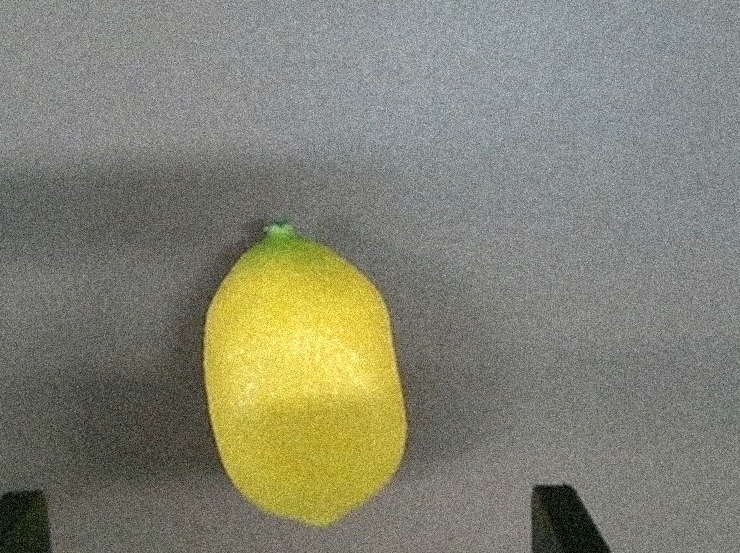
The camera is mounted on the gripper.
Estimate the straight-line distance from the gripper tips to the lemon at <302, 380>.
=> about 6.2 cm
